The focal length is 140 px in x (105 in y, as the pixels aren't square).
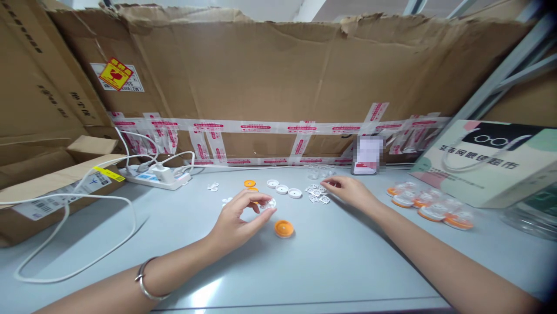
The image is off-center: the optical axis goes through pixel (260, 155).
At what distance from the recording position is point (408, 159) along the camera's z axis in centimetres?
54.7

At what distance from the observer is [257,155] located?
1.577 ft

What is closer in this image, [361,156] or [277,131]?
[277,131]

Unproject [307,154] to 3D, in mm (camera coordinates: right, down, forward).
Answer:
(170, -5, 491)

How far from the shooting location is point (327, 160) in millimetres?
519

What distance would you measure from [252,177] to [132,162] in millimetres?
417

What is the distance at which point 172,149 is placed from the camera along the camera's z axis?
438 millimetres

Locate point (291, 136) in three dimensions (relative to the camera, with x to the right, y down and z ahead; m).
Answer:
(0.096, -0.077, 0.417)

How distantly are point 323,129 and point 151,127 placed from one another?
511 millimetres

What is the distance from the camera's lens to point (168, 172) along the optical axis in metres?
0.361

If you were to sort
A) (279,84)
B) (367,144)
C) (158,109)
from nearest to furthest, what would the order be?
(279,84), (158,109), (367,144)

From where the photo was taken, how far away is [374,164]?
435 millimetres

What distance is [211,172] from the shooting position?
18.42 inches

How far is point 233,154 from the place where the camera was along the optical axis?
18.74 inches

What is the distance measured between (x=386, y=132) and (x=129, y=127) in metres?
0.778

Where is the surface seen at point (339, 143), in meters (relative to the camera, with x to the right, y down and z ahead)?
(0.257, -0.052, 0.448)

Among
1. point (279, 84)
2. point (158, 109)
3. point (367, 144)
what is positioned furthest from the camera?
point (367, 144)

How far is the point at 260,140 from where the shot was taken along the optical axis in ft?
1.399

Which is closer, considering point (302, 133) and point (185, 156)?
point (302, 133)

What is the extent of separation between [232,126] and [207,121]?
70 mm

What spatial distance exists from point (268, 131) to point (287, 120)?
0.214 feet

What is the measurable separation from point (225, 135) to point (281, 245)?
0.362 meters

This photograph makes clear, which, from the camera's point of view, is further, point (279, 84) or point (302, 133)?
point (302, 133)
